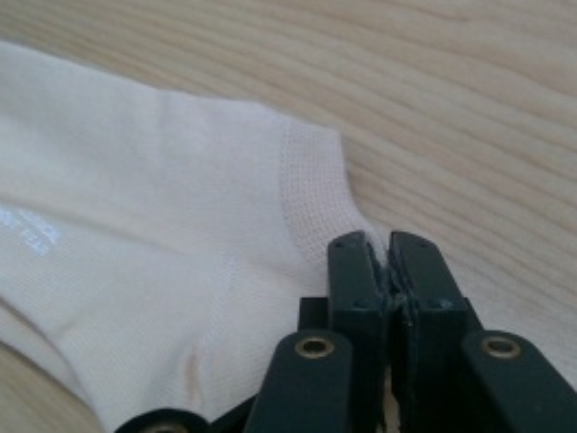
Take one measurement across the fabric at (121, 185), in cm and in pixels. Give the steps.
Physical size ≈ 8.0 cm
Opposite edges: (8, 343), (187, 95)
Size in pixels = sqrt((187 - 8)^2 + (343 - 95)^2) = 306 px
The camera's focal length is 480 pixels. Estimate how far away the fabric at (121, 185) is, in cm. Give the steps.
Distance = focal length * physical size / size in pixels = 480 * 8.0 / 306 = 12.5 cm
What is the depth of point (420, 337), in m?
0.075
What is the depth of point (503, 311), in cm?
11.4
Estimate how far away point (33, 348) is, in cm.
11.2
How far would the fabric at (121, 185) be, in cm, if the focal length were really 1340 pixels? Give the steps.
Distance = focal length * physical size / size in pixels = 1340 * 8.0 / 306 = 35.0 cm
